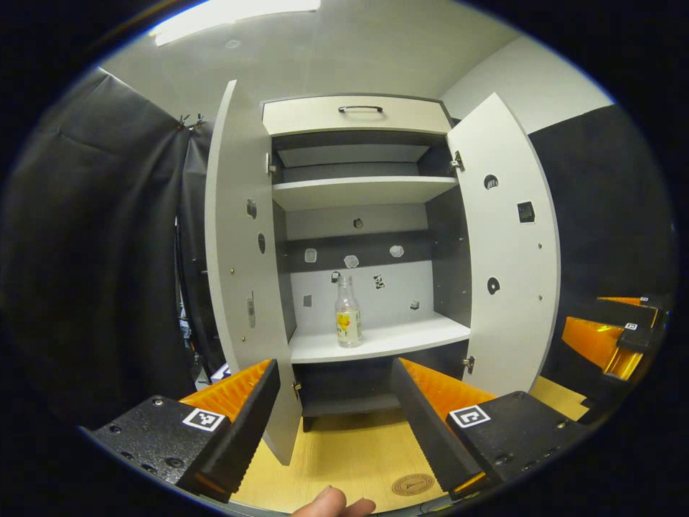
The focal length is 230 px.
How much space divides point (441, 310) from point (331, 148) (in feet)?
2.214

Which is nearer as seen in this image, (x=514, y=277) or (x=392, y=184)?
(x=514, y=277)

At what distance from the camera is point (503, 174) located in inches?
13.03

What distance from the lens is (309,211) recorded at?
0.749 metres

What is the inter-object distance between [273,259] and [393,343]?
36.7 centimetres

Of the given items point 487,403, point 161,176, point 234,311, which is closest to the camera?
point 487,403

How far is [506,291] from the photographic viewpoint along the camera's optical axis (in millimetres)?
366

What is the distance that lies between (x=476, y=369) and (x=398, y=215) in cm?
59.5

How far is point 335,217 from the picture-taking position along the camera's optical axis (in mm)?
754

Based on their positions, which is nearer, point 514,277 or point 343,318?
point 514,277

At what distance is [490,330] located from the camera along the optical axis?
411 mm

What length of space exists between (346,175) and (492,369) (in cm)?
78.2

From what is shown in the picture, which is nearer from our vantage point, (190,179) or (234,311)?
(234,311)

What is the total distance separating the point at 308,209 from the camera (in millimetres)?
743

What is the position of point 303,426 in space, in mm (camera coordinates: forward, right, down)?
(554, -124, 624)

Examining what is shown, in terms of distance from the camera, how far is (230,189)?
0.824 feet

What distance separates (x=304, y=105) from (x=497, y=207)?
0.529 meters

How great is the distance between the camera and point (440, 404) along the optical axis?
8.3 centimetres

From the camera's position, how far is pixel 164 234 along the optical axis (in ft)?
2.103

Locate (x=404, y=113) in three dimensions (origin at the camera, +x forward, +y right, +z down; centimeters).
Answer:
(47.6, 16.3, -43.0)

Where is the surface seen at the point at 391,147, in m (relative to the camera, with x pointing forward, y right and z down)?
(0.612, 0.146, -0.381)

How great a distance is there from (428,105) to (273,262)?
62.6cm

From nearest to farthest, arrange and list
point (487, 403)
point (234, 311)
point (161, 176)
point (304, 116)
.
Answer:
point (487, 403) < point (234, 311) < point (304, 116) < point (161, 176)
